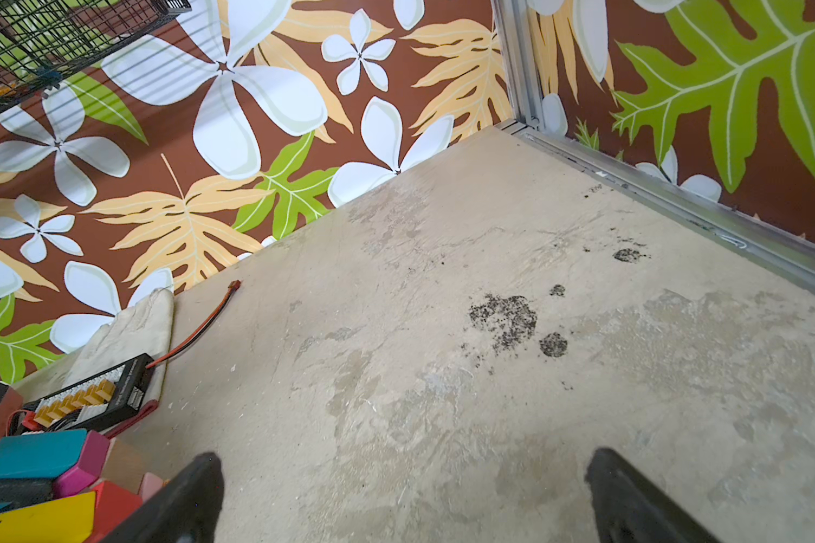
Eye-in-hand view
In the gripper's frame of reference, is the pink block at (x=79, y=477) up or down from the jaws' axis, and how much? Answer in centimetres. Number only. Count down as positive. 11.6
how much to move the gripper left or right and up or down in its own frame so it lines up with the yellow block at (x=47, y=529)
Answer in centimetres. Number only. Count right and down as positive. [-18.7, 11.7]
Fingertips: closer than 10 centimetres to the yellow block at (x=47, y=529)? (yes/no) no
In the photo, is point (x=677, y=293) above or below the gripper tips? above
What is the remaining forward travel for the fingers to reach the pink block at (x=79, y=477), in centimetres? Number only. 8.1
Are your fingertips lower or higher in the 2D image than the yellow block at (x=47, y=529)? higher
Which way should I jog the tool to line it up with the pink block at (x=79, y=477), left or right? left
